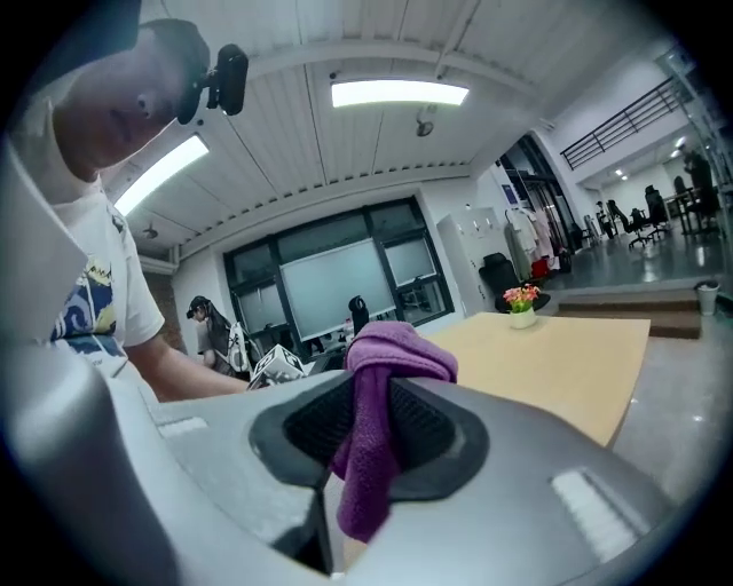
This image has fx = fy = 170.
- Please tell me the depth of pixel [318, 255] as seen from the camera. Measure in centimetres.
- 263.0cm
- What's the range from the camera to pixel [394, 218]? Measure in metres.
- 2.827m
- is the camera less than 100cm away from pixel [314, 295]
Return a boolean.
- False
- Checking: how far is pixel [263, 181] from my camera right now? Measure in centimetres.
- 172.4cm
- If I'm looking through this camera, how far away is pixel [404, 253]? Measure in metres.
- 2.780m
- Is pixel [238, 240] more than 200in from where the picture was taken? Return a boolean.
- False
